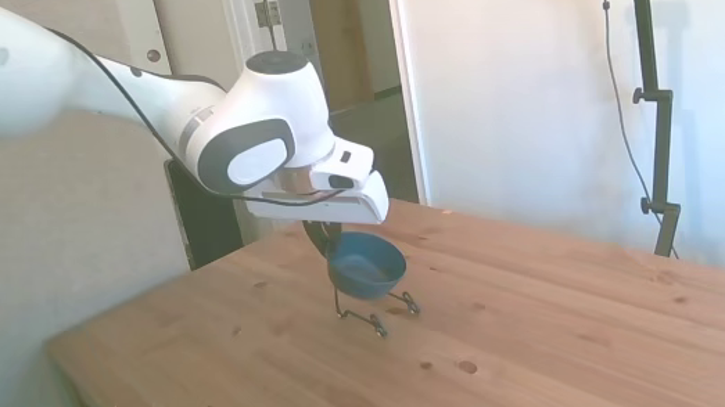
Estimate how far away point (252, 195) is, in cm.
75.3
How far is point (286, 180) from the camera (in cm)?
68.9
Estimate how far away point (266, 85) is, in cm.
60.1
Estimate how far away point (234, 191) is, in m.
0.61
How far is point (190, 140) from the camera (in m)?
0.59
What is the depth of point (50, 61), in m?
0.44
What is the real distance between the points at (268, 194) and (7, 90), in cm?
36.8
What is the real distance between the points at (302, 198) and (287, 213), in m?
0.04
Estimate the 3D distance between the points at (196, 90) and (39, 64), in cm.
21.5
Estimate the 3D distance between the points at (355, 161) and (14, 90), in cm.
36.7
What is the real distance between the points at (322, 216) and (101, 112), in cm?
29.7
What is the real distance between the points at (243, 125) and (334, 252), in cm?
29.8
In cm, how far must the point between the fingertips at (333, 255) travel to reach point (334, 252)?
2.5
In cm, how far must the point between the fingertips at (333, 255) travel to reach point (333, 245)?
3.9
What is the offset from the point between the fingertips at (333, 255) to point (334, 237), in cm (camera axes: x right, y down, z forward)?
1.1, -3.6, -4.4
